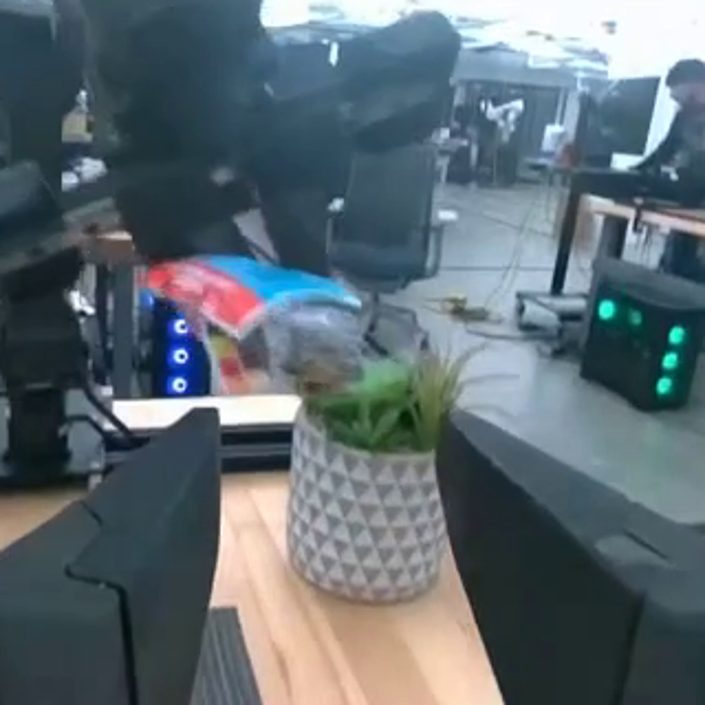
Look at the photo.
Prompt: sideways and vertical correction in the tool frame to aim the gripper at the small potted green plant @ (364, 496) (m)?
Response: Right: 0.053 m; down: 0.233 m.

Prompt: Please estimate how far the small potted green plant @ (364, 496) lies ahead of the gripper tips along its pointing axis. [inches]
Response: Around 13.1 in.

